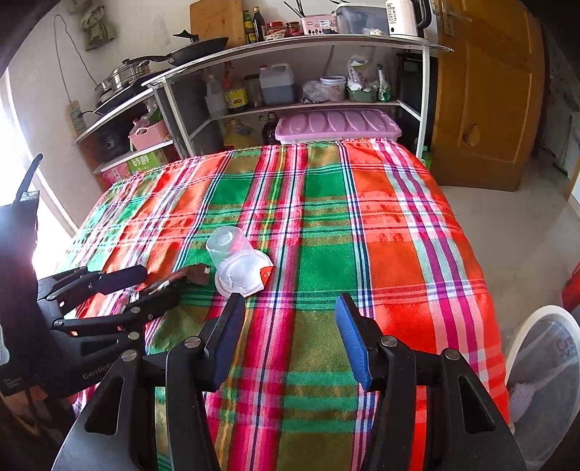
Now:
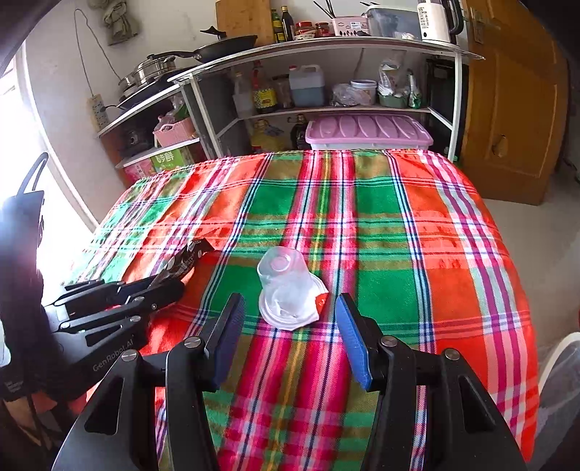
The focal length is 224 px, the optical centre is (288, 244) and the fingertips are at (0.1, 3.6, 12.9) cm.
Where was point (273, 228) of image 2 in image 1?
[229, 215]
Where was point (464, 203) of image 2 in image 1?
[413, 183]
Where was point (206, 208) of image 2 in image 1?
[174, 203]
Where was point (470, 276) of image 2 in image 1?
[413, 248]
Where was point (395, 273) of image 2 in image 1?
[335, 247]
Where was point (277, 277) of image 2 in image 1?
[231, 256]
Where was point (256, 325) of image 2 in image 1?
[212, 298]
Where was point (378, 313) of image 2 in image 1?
[318, 282]
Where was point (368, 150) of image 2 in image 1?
[321, 142]
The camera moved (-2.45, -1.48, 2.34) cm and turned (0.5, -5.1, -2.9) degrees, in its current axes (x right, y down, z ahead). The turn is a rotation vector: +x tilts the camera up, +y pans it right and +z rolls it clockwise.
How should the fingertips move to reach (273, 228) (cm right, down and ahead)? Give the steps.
Match in image 1: (229, 215)
Lens distortion: small
With the camera's turn undone = (229, 215) rotated by (-0.5, 5.1, 2.9) degrees = (251, 215)
Shift in x = 251 - 273 = -22 px
Pixels from centre = 251 - 288 = -37 px
Depth = (focal length × move right - pixels from centre × move ahead) / shift = (224 × (-2.45) - (-37) × 2.34) / (-22) = (-548.8 - (-86.58)) / (-22) = -462.22 / (-22) = 21.0 cm
Right of the camera = (x - centre x) × depth / focal length = (273 - 288) × 21.0 / 224 = -1.4 cm
Down from the camera = (y - centre y) × depth / focal length = (228 - 244) × 21.0 / 224 = -1.5 cm
From the fingertips = (right, down, depth) - fingertips = (-1.4, -1.5, 21.0) - (0.1, 3.6, 12.9) = (-1.5, -5.1, 8.1) cm
Is that point where the fingertips would close? no
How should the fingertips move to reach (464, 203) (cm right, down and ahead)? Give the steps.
Match in image 1: (413, 183)
Lens distortion: too large to triangulate
Depth ≈ 17.6 cm
Right of the camera ≈ 18.4 cm
Down from the camera ≈ -4.2 cm
From the fingertips = (right, down, depth) - fingertips = (18.4, -4.2, 17.6) - (0.1, 3.6, 12.9) = (18.3, -7.8, 4.7) cm
Is that point where the fingertips would close? no
